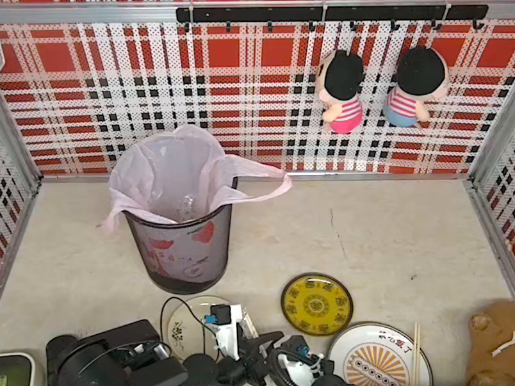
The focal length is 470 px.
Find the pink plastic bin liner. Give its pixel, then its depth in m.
(184, 174), 0.987 m
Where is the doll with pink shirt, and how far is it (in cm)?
(341, 75), 96.2 cm
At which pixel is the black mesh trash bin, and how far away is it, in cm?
(182, 257), 89.1 cm
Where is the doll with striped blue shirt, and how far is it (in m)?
(422, 77), 0.939 m
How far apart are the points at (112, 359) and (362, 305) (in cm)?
62.0
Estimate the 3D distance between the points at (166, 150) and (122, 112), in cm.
27.0
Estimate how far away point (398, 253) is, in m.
1.087
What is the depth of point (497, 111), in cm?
112.3
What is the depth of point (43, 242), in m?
1.117
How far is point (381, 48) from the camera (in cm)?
100.7
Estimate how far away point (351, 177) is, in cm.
130.6
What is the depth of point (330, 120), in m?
1.006
